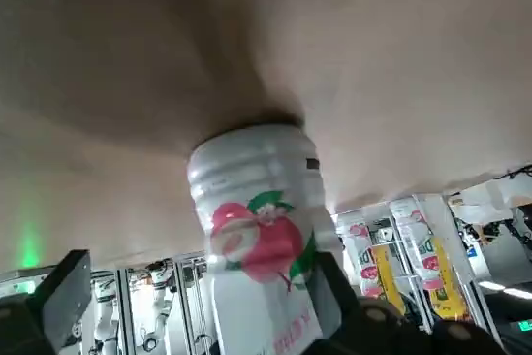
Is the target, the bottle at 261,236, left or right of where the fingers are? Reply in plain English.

It's right for the bottle at 261,236.

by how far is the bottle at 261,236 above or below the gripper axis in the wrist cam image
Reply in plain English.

About 1.0 cm up.

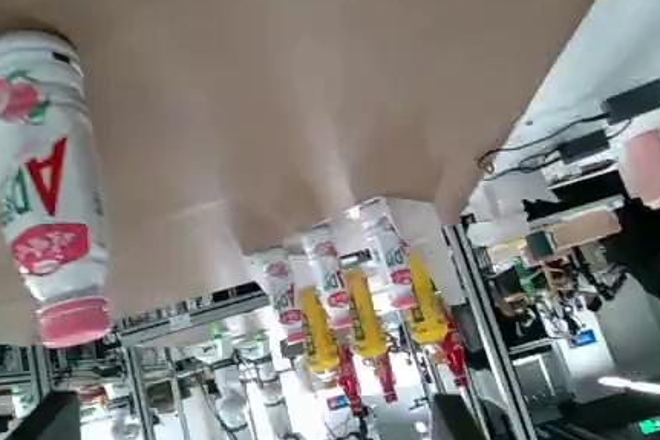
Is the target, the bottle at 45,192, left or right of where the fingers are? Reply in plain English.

It's left for the bottle at 45,192.

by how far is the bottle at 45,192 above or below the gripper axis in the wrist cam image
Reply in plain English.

About 3.4 cm up.

